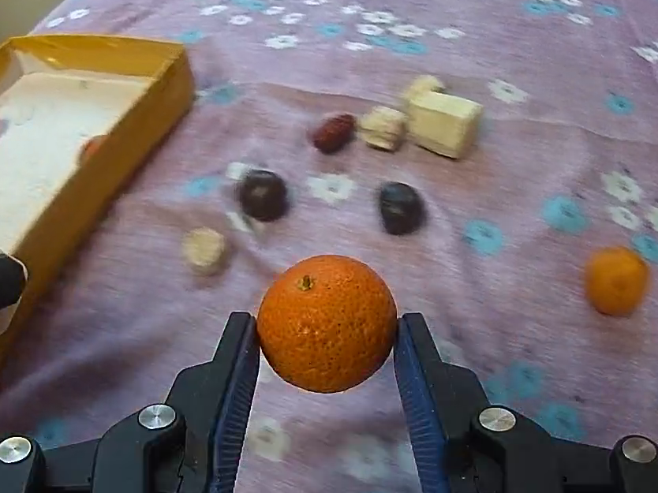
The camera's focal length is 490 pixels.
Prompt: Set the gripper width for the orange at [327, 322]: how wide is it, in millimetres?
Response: 34 millimeters

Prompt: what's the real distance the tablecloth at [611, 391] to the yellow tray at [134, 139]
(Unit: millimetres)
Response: 295 millimeters

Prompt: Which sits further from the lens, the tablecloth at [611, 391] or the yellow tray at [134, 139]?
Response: the yellow tray

